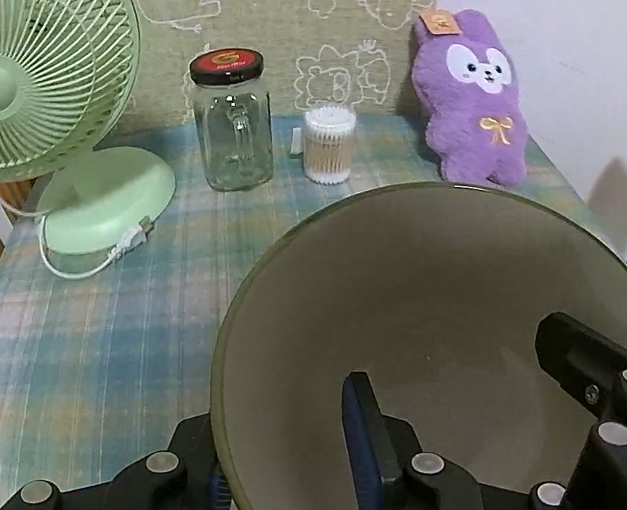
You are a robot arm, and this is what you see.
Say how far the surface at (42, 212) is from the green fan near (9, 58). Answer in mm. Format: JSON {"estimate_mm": 223}
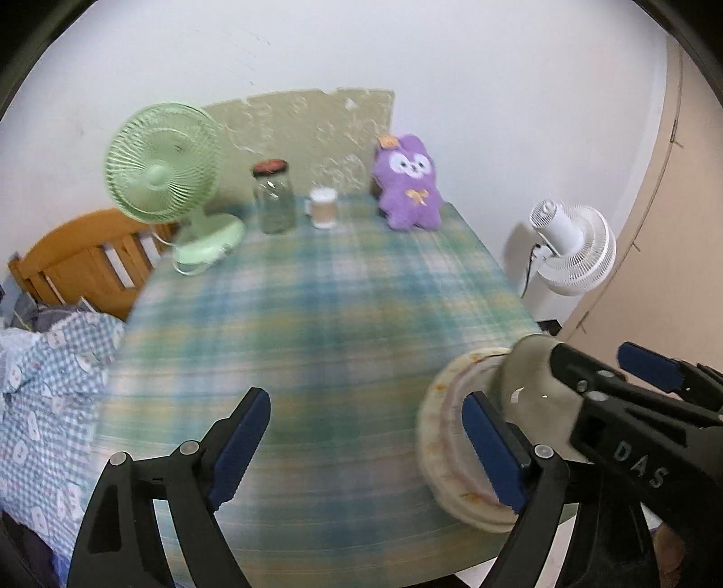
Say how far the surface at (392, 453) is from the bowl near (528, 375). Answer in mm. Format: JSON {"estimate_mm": 167}
